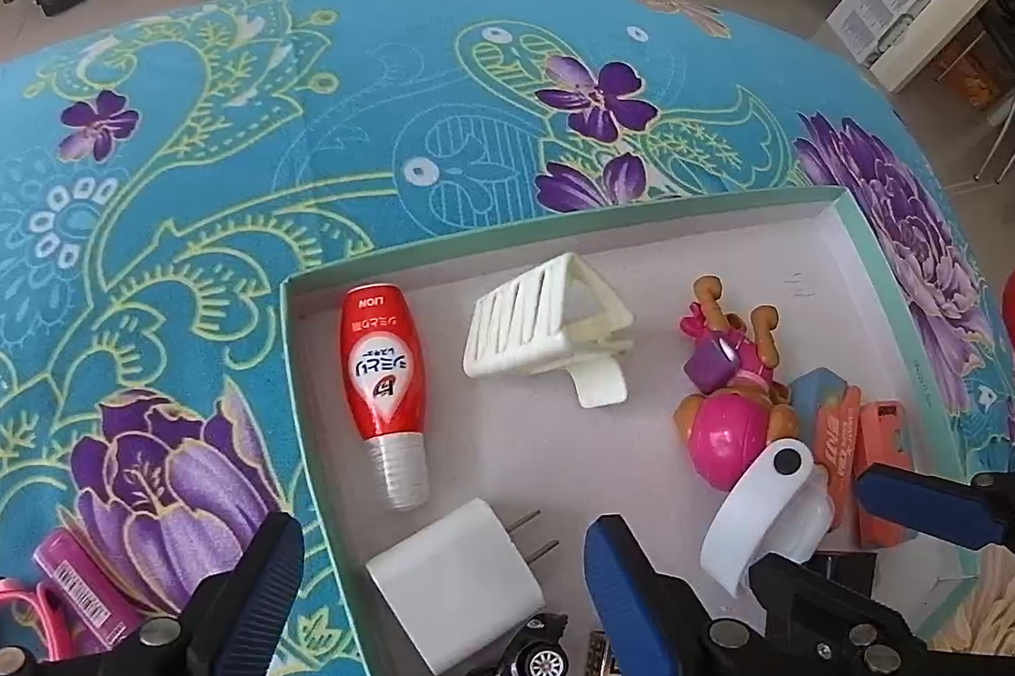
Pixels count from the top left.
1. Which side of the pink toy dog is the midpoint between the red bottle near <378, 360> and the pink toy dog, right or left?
left
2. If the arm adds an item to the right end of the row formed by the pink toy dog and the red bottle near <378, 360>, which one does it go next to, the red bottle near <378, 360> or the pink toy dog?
the pink toy dog
